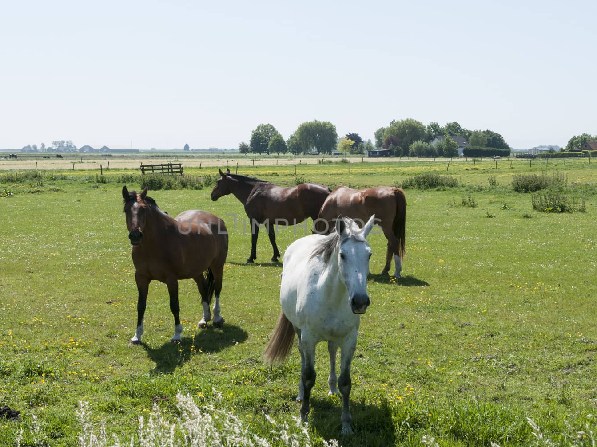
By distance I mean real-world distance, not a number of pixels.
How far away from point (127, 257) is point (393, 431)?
11.8 m

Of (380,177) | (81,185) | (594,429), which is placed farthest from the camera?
(380,177)

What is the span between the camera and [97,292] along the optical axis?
36.1ft

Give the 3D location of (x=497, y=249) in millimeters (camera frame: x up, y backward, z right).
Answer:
(-840, -15734, 6296)

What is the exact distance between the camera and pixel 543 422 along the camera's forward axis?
4982 mm

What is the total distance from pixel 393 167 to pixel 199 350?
61.6 metres

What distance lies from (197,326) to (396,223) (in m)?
6.17

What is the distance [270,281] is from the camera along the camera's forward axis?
40.6 ft

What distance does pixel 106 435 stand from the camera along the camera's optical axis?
4847 mm

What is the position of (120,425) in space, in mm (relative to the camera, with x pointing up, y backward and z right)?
(-2153, -5118, -1902)

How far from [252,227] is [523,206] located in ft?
54.3

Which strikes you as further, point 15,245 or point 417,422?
point 15,245

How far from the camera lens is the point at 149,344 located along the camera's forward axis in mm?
7942

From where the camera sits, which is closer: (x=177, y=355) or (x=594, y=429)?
(x=594, y=429)

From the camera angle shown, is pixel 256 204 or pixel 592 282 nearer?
pixel 592 282

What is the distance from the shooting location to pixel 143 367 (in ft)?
23.0

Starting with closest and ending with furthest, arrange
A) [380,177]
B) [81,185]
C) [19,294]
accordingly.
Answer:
[19,294], [81,185], [380,177]

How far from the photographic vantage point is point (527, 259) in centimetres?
1438

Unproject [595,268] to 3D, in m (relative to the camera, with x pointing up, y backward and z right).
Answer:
(-1.18, -13.05, 7.74)

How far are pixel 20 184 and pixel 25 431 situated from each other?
37.4 m

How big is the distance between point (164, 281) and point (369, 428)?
4580 millimetres

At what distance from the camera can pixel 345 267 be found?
15.2 ft

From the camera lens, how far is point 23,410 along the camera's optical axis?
17.7 feet
